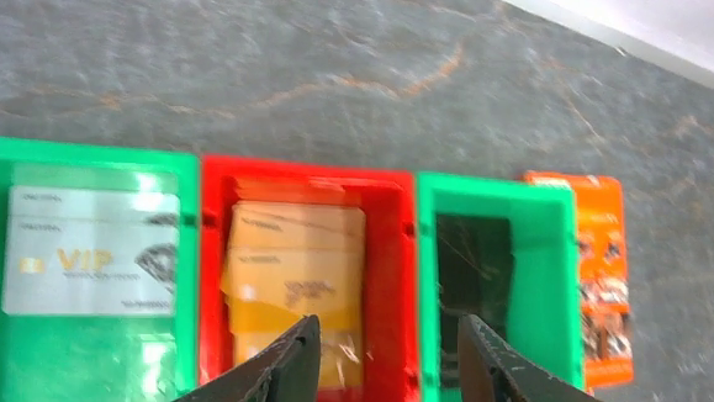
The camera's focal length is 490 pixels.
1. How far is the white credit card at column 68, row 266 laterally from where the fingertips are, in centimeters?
18.4 to the left
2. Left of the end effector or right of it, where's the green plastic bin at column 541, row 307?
right
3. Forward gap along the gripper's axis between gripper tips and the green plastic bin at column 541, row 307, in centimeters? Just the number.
12.3
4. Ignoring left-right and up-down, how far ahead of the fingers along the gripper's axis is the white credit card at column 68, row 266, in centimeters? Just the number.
9.6
